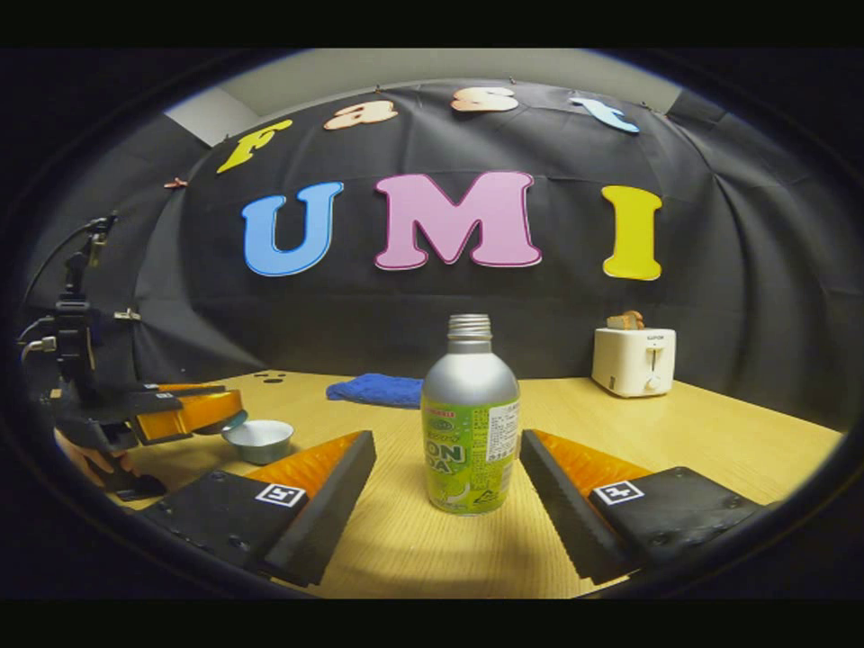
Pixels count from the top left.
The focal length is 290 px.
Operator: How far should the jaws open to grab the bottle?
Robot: Close to 0.063 meters.
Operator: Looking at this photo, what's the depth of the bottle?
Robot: Around 0.168 meters.
